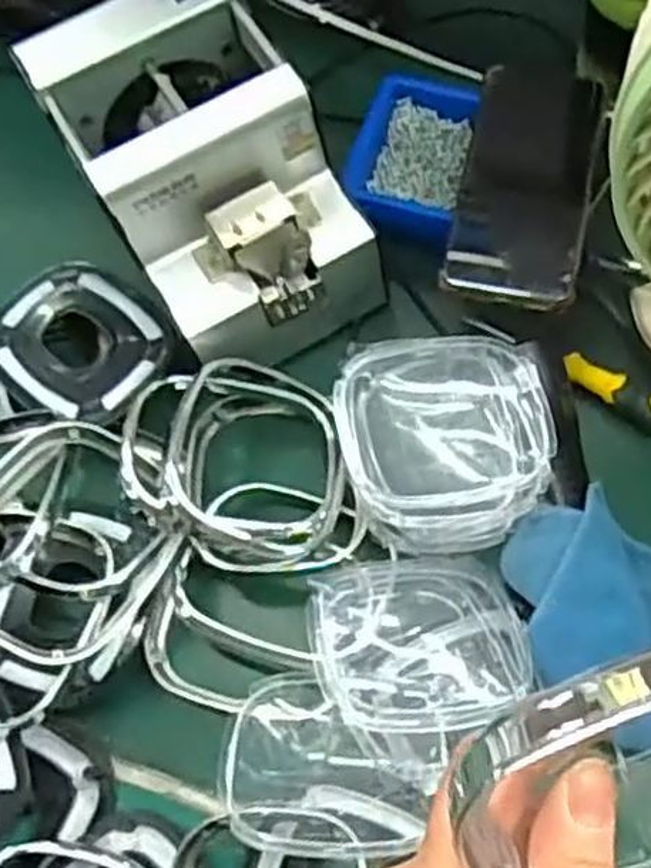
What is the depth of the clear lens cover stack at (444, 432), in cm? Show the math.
Endpoints: (339, 445), (558, 445)
True span ≈ 11.8 cm
Span in the image = 558 − 339 = 219 px
Focal length ≈ 980 px
Depth = focal length × true span ÷ span in the image = 980 × 11.8 ÷ 219 = 52.8 cm
